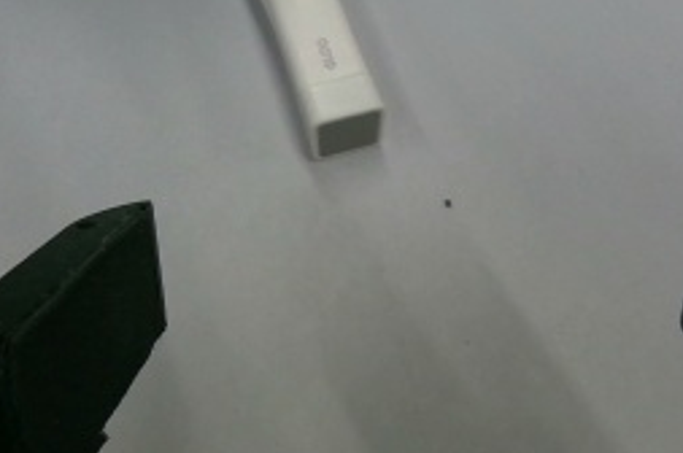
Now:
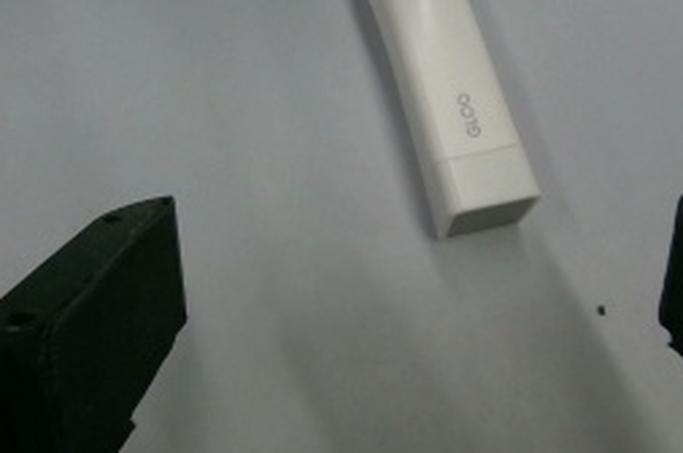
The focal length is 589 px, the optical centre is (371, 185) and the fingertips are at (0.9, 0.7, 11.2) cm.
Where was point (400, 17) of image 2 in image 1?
out of view
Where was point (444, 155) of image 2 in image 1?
[307, 84]
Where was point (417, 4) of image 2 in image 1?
out of view
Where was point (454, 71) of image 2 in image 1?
[315, 22]
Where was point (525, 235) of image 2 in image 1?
[386, 152]
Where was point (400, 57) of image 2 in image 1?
[276, 20]
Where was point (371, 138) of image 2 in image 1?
[259, 89]
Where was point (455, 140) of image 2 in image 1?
[315, 72]
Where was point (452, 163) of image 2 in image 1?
[313, 88]
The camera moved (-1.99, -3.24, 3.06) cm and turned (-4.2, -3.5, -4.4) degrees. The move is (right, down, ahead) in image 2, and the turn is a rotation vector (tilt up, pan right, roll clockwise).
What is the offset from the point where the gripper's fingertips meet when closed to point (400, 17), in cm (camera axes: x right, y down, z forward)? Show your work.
In image 1: out of view, so can't triangulate
Depth ≈ 13.6 cm
Right of the camera = (x − centre x) × depth / focal length = (400 − 371) × 13.6 / 589 = 0.7 cm
Down from the camera = (y − centre y) × depth / focal length = (17 − 185) × 13.6 / 589 = -3.9 cm
From the fingertips = (right, down, depth) − fingertips = (0.7, -3.9, 13.6) − (0.9, 0.7, 11.2) = (-0.2, -4.6, 2.4) cm
Would the fingertips close on that exact spot? no
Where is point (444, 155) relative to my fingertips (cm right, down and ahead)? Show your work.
In image 1: (307, 84)
Lens distortion: small
With the camera's turn undone = (307, 84) rotated by (4.2, 3.5, 4.4) degrees = (352, 36)
Shift in y = 36 − 155 = -119 px
Pixels from centre = 36 − 185 = -149 px
Depth = (focal length × move down − pixels from centre × move ahead) / shift = (589 × (-3.24) − (-149) × 3.06) / (-119) = (-1908.36 − (-455.94)) / (-119) = -1452.42 / (-119) = 12.2 cm
Right of the camera = (x − centre x) × depth / focal length = (444 − 371) × 12.2 / 589 = 1.5 cm
Down from the camera = (y − centre y) × depth / focal length = (155 − 185) × 12.2 / 589 = -0.6 cm
From the fingertips = (right, down, depth) − fingertips = (1.5, -0.6, 12.2) − (0.9, 0.7, 11.2) = (0.6, -1.3, 1.0) cm
Would the fingertips close on that exact spot? maybe
